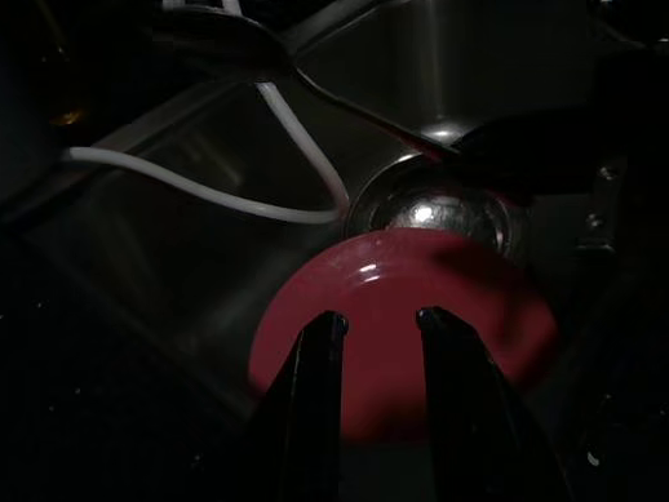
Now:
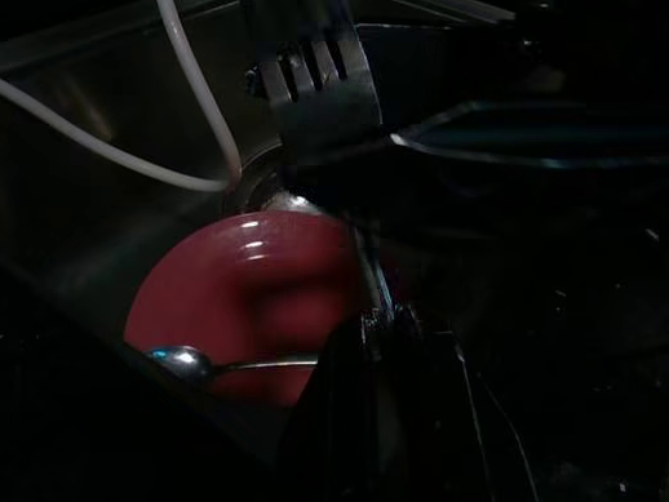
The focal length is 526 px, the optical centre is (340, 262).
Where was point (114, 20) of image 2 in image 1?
[218, 80]
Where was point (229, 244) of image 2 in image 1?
[342, 270]
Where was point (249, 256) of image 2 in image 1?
[365, 278]
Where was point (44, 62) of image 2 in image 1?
[163, 132]
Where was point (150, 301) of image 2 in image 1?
[273, 335]
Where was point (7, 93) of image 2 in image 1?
[134, 166]
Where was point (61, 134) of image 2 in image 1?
[185, 193]
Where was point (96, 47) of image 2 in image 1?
[205, 108]
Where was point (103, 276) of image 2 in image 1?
[242, 316]
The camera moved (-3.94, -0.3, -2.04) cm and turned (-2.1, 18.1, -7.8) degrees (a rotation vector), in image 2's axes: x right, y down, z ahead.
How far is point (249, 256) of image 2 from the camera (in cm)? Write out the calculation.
Same point in image 1: (365, 278)
Lens distortion: small
With the camera's turn undone = (365, 278) rotated by (2.1, -18.1, 7.8) degrees = (195, 251)
Disparity in x = 195 - 249 = -54 px
Pixels from centre = 195 - 340 = -145 px
Depth = (focal length * move right - pixels from centre * move ahead) / disparity = (526 * (-3.94) - (-145) * (-2.04)) / (-54) = (-2072.44 - 295.8) / (-54) = -2368.24 / (-54) = 43.9 cm
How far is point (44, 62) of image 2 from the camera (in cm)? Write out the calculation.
Same point in image 1: (163, 132)
Lens distortion: small
With the camera's turn undone = (163, 132) rotated by (2.1, -18.1, 7.8) degrees = (-29, 46)
Disparity in x = -29 - 44 = -73 px
Pixels from centre = -29 - 340 = -369 px
Depth = (focal length * move right - pixels from centre * move ahead) / disparity = (526 * (-3.94) - (-369) * (-2.04)) / (-73) = (-2072.44 - 752.76) / (-73) = -2825.2 / (-73) = 38.7 cm
